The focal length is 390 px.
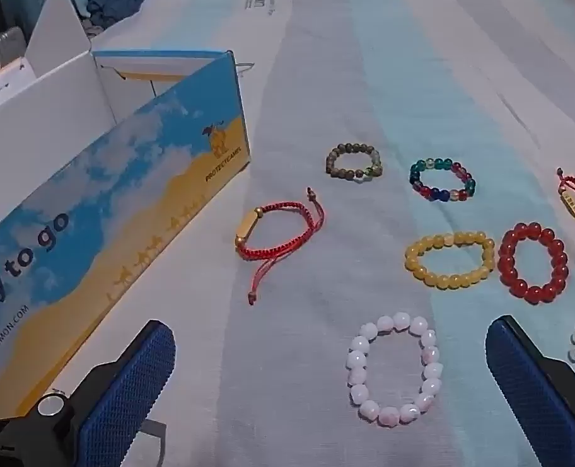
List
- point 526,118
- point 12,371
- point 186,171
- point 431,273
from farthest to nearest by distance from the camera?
point 526,118 > point 186,171 > point 431,273 > point 12,371

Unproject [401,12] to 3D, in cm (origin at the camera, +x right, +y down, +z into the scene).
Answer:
(26.0, -52.4, 78.0)

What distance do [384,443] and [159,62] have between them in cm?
38.3

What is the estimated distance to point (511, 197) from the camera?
0.324 metres

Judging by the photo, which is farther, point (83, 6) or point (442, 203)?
point (83, 6)

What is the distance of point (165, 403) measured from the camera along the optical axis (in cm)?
22.2

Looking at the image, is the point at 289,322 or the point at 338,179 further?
the point at 338,179

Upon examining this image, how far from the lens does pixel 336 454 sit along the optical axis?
0.651 ft

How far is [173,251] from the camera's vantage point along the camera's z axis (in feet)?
1.028

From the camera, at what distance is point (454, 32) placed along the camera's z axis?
69.0 centimetres

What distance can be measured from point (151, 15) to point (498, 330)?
1135 millimetres

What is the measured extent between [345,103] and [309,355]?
13.51 inches

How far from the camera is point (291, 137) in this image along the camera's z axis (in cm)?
42.3

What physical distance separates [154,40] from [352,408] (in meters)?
0.861

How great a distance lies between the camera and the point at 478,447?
19.0 cm

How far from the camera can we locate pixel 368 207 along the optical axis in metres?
0.332

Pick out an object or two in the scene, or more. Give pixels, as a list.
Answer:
- yellow bead bracelet [449,259]
- red bead bracelet [531,263]
- brown bead bracelet [354,162]
- pink bead bracelet [393,367]
- multicolour bead bracelet [441,179]

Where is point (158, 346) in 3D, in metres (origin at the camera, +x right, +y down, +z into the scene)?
(-0.036, 0.032, 0.101)
